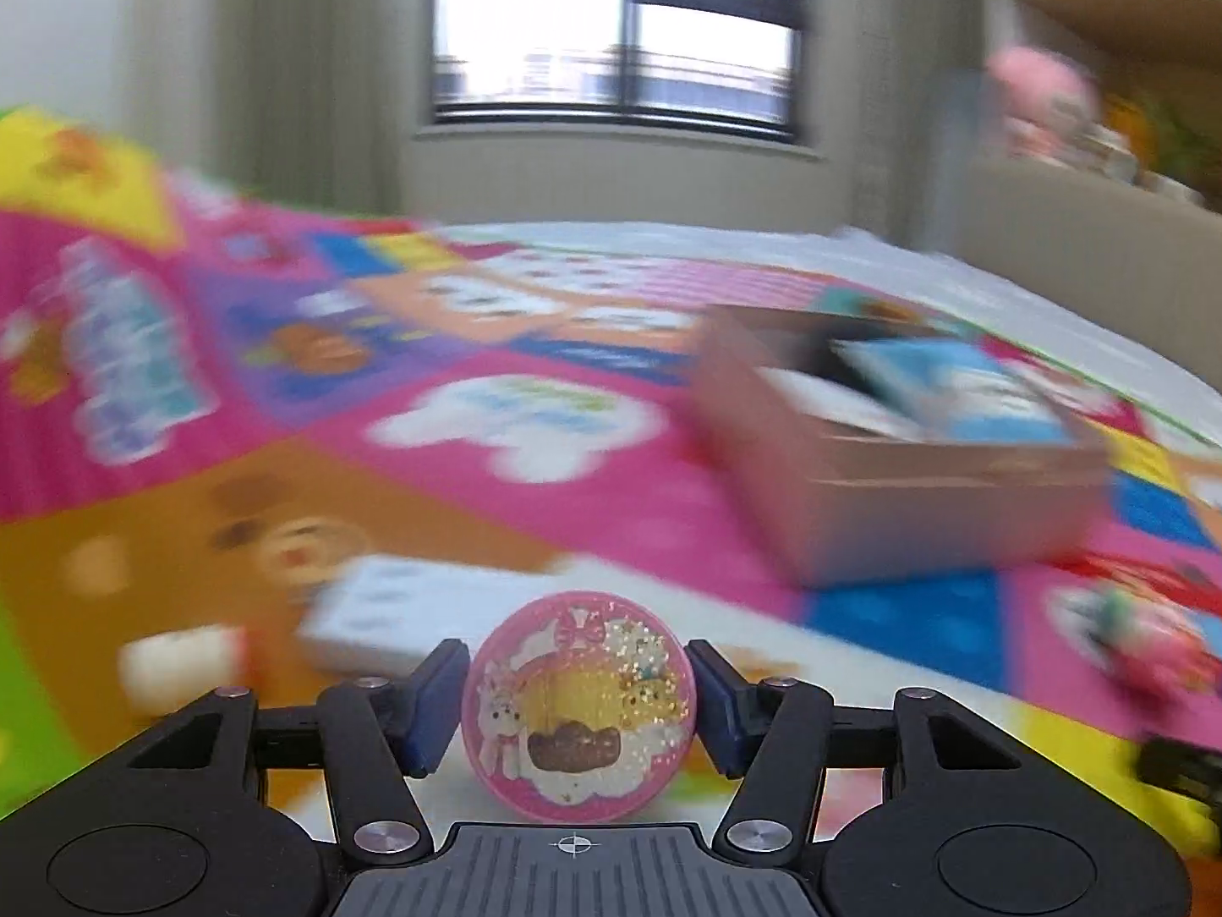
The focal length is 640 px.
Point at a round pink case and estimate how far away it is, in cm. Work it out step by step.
Position in the image: (577, 703)
Edge pixels: (464, 699), (695, 714)
Size in the image = √((695 − 464)² + (714 − 699)²) = 231 px
Actual size ≈ 4.7 cm
Depth = focal length × actual size / size in the image = 640 × 4.7 / 231 = 13.0 cm
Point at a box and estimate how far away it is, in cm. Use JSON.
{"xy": [892, 483], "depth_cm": 22.1}
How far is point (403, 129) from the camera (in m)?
1.725
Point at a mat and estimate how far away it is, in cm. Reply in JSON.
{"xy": [484, 483], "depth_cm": 30.9}
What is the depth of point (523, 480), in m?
0.315
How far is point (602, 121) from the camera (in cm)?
185.5
